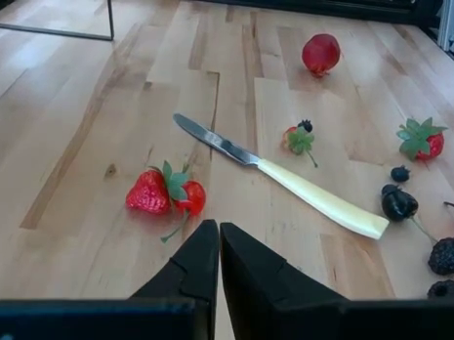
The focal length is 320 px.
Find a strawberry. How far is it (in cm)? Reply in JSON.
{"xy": [423, 136], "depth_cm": 29.8}
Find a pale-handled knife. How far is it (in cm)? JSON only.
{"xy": [364, 223], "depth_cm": 23.3}
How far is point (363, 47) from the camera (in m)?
0.502
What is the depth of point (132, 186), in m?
0.258
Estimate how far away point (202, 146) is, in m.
0.300
